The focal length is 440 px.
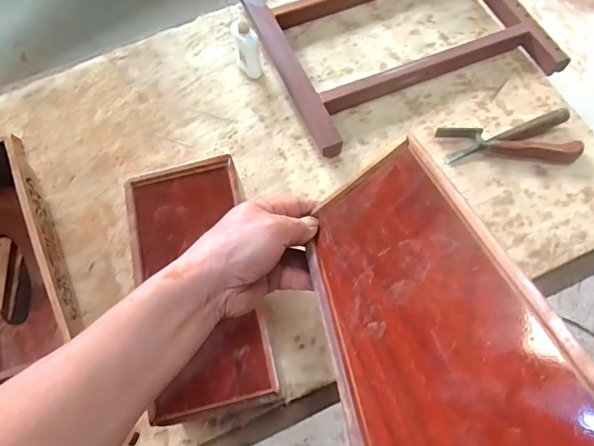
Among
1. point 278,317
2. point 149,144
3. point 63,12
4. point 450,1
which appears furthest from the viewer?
point 63,12

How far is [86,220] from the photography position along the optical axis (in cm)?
58.4

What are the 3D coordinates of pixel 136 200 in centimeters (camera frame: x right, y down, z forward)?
(-17.7, -2.5, 48.5)

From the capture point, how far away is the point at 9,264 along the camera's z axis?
0.544 m

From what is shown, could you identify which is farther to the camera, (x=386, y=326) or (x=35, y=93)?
(x=35, y=93)

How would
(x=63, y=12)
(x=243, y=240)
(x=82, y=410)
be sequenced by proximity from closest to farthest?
(x=82, y=410), (x=243, y=240), (x=63, y=12)

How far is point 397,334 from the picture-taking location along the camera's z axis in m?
0.265

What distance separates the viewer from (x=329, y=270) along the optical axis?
342 millimetres

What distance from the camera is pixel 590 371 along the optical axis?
0.182m

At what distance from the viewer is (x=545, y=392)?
0.632ft

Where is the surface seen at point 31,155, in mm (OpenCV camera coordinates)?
(-378, -97, 625)

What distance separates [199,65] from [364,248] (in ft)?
1.572

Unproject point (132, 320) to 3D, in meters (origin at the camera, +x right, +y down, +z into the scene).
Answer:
(-0.110, 0.065, 0.293)

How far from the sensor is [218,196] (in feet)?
1.586

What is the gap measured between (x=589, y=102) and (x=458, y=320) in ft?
5.294

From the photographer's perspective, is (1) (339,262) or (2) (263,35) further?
(2) (263,35)

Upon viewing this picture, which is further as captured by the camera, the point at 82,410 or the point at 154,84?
the point at 154,84

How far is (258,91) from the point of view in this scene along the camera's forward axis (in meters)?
0.658

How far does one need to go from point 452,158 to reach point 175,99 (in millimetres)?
406

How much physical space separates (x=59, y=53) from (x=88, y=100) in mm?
1205

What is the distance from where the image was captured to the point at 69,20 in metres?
1.677

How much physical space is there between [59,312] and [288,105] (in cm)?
40.3

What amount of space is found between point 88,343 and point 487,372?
236mm
